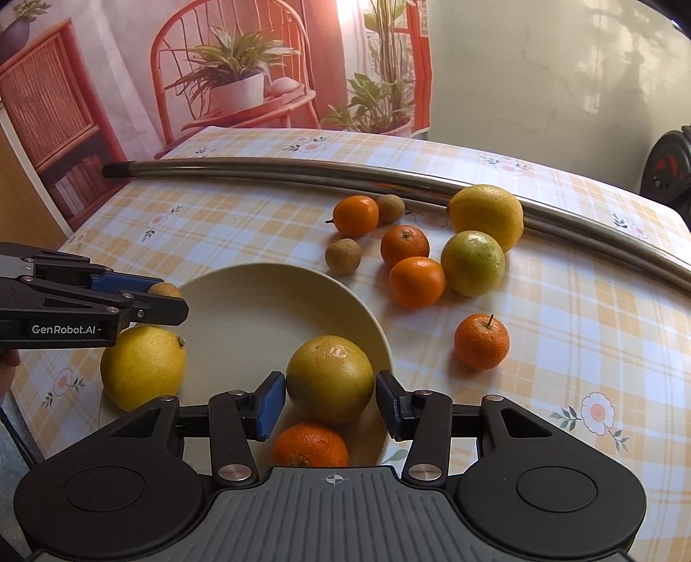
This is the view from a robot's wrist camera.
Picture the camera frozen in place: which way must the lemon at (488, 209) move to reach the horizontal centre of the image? left
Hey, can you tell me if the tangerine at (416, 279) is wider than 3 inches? no
